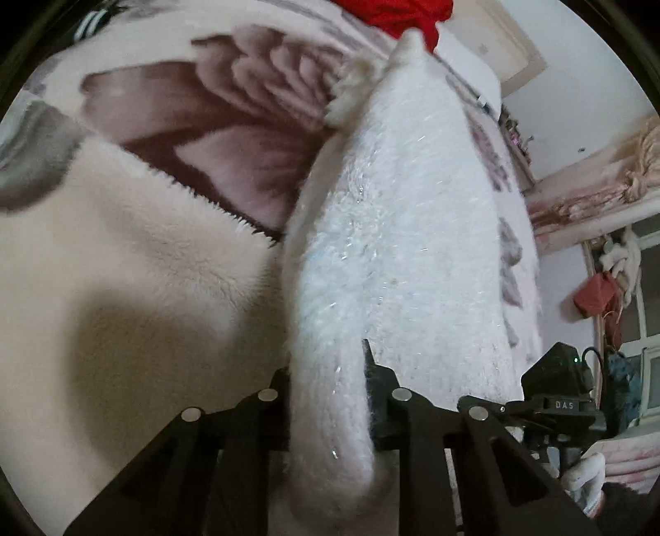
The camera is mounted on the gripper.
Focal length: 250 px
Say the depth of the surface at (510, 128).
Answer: 105.6 cm
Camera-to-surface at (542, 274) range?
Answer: 122.1 cm
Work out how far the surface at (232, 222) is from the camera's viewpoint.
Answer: 16.5 cm
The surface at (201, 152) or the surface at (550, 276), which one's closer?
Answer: The surface at (201, 152)
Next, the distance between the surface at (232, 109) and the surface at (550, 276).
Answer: 176.8 cm
